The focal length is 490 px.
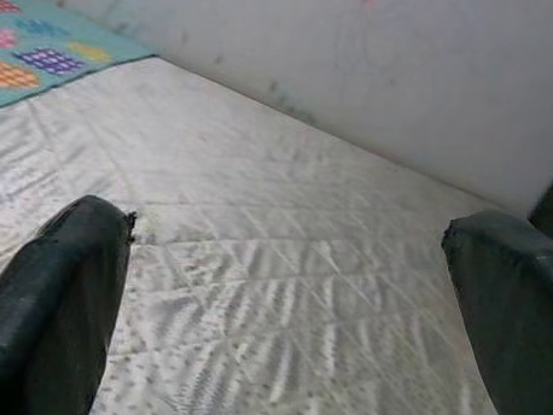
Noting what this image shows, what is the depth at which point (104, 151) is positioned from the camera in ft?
2.884

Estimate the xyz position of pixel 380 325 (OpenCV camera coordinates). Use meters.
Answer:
(0.158, 0.180, 0.760)

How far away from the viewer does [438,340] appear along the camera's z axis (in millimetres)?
792

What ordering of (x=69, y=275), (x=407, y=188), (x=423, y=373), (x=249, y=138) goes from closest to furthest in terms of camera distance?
(x=69, y=275) → (x=423, y=373) → (x=249, y=138) → (x=407, y=188)

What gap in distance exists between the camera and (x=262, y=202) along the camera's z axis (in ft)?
3.110

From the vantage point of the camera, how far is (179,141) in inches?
40.60

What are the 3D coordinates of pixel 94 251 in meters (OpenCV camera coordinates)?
(-0.028, 0.007, 0.074)

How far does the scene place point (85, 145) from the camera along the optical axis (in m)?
0.869

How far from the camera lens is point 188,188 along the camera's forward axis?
88.2 cm

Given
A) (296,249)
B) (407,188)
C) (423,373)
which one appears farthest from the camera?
(407,188)

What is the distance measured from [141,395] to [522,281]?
0.483 metres

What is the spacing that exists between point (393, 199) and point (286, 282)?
1.874 ft

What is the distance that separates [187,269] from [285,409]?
0.778ft

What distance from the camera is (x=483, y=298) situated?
0.296 ft

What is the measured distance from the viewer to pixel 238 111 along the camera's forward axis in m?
1.346

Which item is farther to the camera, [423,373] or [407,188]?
[407,188]

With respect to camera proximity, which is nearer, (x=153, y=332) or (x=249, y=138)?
(x=153, y=332)

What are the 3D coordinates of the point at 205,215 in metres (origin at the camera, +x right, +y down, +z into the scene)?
(-0.120, 0.014, 0.824)

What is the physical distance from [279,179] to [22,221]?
21.97 inches

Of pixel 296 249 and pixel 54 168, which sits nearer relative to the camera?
pixel 54 168

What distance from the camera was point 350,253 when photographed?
0.914 meters

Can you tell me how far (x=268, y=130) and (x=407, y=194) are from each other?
40.1 cm

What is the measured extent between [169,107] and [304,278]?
61.2cm
